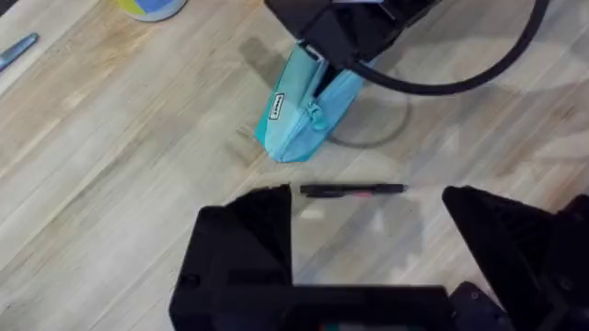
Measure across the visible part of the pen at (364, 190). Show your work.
Actual size ~ 13.0 cm
Edges: (299, 190), (405, 190)
Apparent size = 405 - 299 = 106 px
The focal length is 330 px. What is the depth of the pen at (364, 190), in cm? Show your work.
Depth = focal length * actual size / apparent size = 330 * 13.0 / 106 = 40.5 cm
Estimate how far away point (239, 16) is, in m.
0.457
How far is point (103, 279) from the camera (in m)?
0.425
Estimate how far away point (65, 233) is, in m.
0.434
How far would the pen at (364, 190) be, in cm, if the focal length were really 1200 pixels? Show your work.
Depth = focal length * actual size / apparent size = 1200 * 13.0 / 106 = 147.2 cm
